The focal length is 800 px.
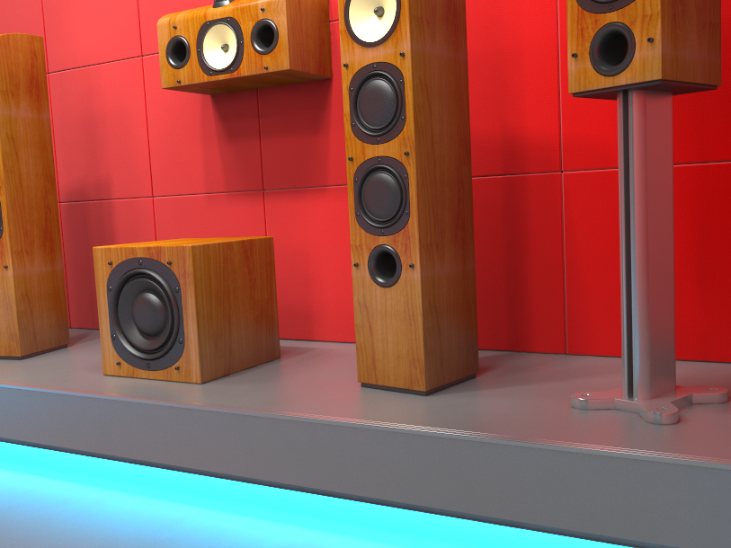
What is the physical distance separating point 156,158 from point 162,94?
0.74 feet

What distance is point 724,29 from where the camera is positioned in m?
1.91

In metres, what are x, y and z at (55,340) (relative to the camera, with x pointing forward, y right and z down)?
(2.68, -1.04, 0.22)

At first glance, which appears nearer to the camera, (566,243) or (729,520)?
(729,520)

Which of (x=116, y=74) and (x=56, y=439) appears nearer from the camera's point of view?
(x=56, y=439)

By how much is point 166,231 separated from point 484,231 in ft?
3.99

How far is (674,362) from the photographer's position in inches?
65.3

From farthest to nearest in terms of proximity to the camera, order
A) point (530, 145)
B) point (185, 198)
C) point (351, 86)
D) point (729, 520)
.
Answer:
point (185, 198) → point (530, 145) → point (351, 86) → point (729, 520)

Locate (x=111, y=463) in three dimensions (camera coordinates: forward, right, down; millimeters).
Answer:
(2245, -716, 533)

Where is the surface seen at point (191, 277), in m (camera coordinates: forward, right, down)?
(2.03, -0.44, 0.01)

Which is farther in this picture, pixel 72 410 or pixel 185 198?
pixel 185 198

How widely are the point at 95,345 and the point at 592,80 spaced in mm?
1922

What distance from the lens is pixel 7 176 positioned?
2493 mm

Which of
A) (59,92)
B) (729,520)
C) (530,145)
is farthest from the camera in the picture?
(59,92)

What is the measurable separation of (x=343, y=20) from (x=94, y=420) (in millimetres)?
1155

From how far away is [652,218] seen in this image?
5.18 ft

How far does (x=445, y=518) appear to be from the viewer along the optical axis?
1735mm

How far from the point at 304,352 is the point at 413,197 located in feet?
2.69

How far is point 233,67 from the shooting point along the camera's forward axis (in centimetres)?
237

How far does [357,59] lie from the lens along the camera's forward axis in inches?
72.1

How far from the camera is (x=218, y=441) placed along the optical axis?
1803 mm

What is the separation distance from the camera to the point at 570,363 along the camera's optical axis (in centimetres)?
208

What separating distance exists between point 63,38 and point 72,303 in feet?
3.35
